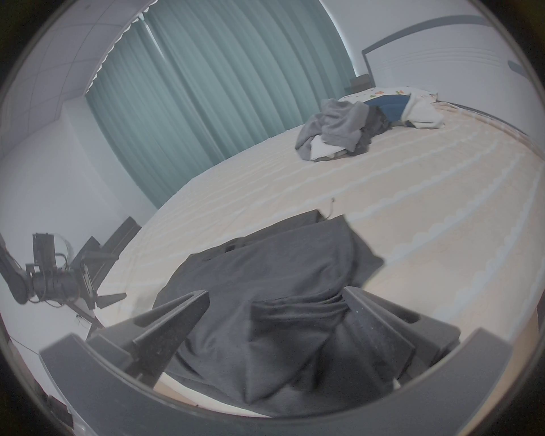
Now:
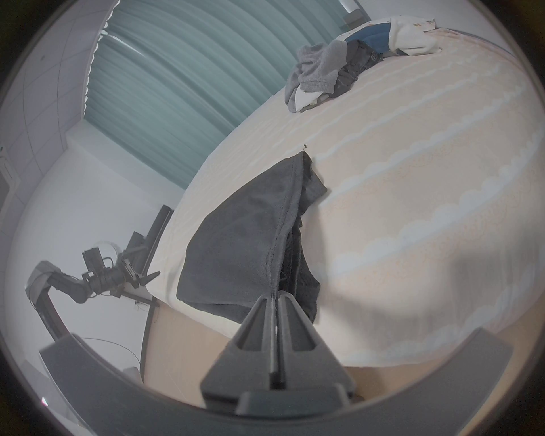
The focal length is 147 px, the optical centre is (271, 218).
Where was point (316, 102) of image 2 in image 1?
[333, 155]
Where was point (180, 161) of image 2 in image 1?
[160, 176]
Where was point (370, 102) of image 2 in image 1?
[394, 169]
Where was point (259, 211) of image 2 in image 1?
[297, 271]
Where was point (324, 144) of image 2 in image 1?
[357, 203]
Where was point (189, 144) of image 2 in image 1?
[174, 161]
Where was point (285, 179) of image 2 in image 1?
[328, 236]
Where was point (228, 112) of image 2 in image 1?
[222, 141]
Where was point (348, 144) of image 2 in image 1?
[386, 208]
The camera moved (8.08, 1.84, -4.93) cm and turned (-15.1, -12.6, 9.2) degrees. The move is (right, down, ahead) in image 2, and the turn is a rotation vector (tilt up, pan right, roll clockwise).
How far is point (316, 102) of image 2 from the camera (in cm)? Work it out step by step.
Match in image 1: (333, 155)
Lens distortion: too large to triangulate
Estimated depth: about 29.4 cm
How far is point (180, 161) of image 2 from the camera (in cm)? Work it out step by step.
Match in image 1: (160, 176)
Lens distortion: too large to triangulate
Estimated depth: about 197.6 cm
